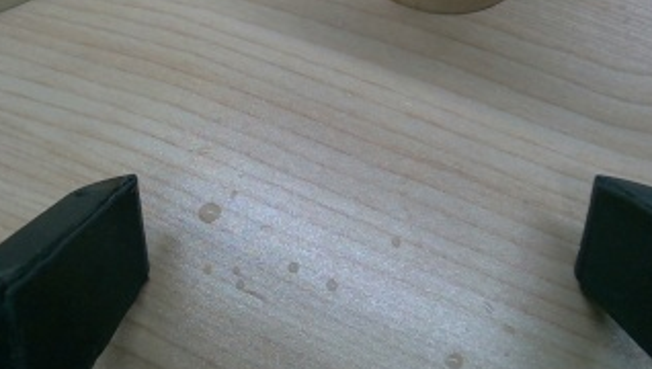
Question: Distance, pixel 552,117 to pixel 400,285? In centimeters, please. Digits only.
Answer: 6.1

Question: Work out how far pixel 400,285 is from the camera's viewpoint. In centimeters, please. Digits only.
Answer: 10.0

Question: Pixel 324,87 or pixel 640,234: which one is nearer the camera?
Answer: pixel 640,234

Question: If you measured straight from pixel 163,50 to pixel 240,337 with a ruler, what would you get? In centimeters, please. Digits only.
Answer: 8.1

